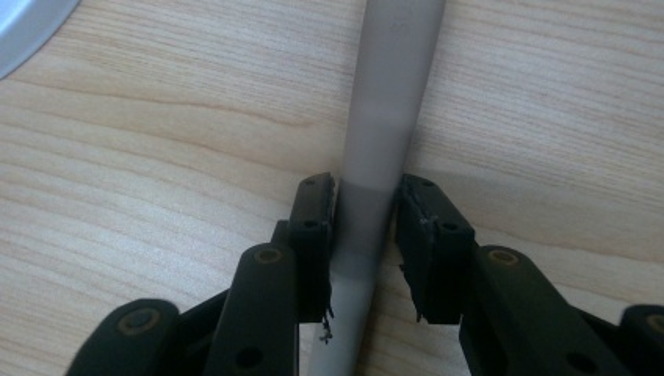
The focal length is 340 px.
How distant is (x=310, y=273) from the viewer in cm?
7.5

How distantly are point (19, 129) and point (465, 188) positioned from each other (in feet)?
0.524

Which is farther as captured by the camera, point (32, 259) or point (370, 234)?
point (32, 259)

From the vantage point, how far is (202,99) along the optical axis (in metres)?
0.117

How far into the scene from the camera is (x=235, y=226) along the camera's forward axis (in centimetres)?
11.7

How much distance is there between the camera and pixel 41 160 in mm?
123

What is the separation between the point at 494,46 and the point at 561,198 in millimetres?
53

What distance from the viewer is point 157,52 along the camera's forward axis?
0.119 metres

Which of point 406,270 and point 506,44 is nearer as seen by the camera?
point 406,270

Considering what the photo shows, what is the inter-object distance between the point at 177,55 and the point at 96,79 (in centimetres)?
3.2

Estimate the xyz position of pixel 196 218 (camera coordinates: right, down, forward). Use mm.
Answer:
(-47, 11, 118)

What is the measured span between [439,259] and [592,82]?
8.4 centimetres

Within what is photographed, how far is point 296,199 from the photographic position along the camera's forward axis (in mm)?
83

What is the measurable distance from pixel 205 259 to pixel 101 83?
7.3 centimetres

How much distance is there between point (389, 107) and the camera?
0.076 m

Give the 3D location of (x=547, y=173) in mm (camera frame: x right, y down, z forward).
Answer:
(69, -5, 108)

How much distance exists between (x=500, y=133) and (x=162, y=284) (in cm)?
12.6

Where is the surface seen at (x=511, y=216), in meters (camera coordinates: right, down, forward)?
(0.058, 0.009, 0.109)

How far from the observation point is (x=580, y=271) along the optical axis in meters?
0.108

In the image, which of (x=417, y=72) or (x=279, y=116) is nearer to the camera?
(x=417, y=72)

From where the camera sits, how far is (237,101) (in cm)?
11.6
